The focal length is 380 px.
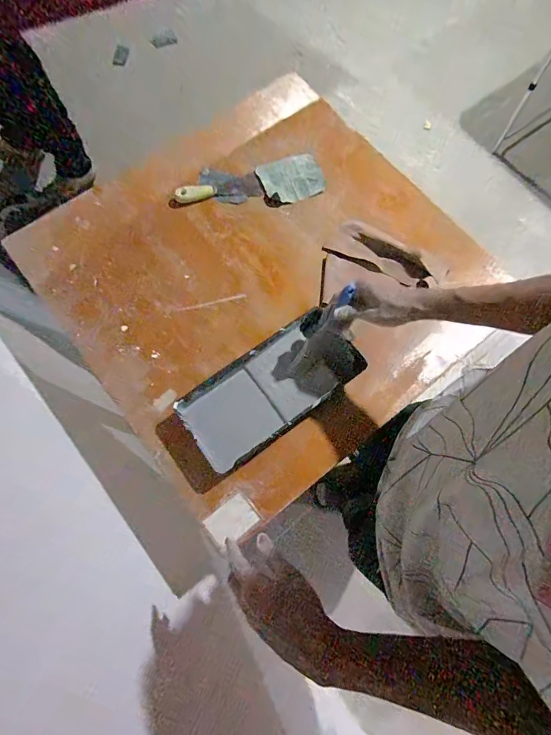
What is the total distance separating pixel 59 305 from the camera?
77.0 cm

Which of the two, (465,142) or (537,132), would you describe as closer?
(465,142)

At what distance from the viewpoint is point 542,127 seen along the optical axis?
81.30 inches

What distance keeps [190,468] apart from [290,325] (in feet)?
1.050

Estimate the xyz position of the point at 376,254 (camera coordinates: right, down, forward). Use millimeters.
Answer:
(212, -233, 798)

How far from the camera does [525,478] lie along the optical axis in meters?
0.246

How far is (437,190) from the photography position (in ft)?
6.593

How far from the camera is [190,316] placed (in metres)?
0.776

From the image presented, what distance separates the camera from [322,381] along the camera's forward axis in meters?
0.689

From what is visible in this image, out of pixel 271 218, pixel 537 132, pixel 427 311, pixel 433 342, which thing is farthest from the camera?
pixel 537 132

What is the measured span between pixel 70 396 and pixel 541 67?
2.426 m

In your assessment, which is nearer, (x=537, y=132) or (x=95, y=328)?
(x=95, y=328)

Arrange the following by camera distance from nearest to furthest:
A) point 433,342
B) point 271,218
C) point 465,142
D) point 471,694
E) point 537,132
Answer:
1. point 471,694
2. point 433,342
3. point 271,218
4. point 465,142
5. point 537,132

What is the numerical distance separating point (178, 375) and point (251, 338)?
159 mm

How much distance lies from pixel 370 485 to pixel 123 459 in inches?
24.94

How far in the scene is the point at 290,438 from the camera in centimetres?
68.7

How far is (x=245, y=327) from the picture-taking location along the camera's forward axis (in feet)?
2.530

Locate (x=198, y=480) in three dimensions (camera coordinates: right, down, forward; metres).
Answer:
(-0.136, 0.202, 0.670)

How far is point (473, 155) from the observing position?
6.203 feet

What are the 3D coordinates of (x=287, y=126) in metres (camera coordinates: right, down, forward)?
(0.028, -0.551, 0.912)

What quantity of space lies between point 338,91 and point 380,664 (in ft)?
7.766

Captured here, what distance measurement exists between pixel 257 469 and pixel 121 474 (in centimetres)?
44.2

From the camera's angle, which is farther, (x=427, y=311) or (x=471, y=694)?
(x=427, y=311)
